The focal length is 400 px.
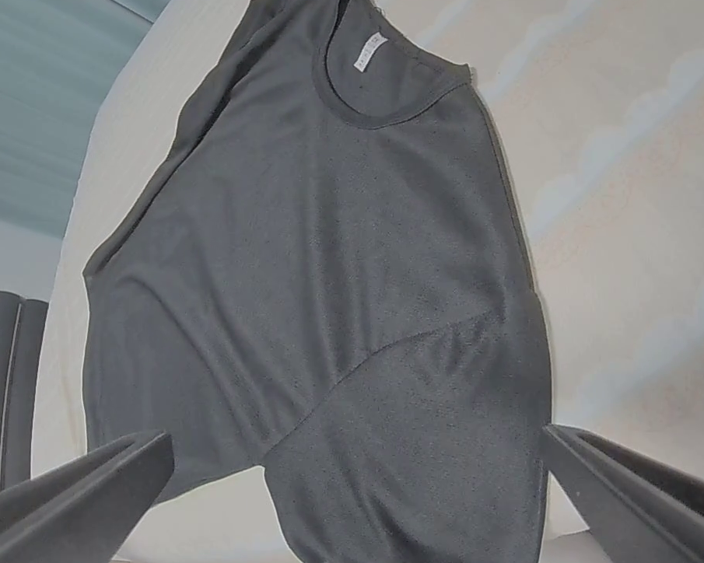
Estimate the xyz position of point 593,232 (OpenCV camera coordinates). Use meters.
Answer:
(0.101, -0.018, 0.152)

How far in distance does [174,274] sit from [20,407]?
6.981 ft

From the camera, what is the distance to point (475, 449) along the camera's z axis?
0.526 feet

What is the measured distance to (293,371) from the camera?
0.240m

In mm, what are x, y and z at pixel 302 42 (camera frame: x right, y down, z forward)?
(-45, -217, 328)

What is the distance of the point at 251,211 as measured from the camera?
1.049 feet

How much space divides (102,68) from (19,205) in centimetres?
116.7

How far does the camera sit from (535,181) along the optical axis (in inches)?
6.83

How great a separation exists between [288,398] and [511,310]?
0.140 m

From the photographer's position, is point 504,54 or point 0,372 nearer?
point 504,54

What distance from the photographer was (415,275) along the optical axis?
0.202 m

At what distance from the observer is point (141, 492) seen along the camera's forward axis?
8.0 cm

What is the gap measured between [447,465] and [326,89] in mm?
265

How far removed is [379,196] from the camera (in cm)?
23.2

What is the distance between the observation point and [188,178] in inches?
16.78

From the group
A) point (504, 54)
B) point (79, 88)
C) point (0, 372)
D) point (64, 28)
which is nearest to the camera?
point (504, 54)

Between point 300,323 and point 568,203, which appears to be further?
point 300,323

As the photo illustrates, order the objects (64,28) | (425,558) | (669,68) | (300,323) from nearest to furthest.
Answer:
(669,68) → (425,558) → (300,323) → (64,28)

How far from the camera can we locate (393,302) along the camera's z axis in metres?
0.207

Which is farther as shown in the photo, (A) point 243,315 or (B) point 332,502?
(A) point 243,315

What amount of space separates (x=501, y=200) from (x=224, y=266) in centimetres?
23.1

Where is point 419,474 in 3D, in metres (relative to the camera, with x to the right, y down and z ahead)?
(0.031, 0.088, 0.174)

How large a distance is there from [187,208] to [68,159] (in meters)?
2.030
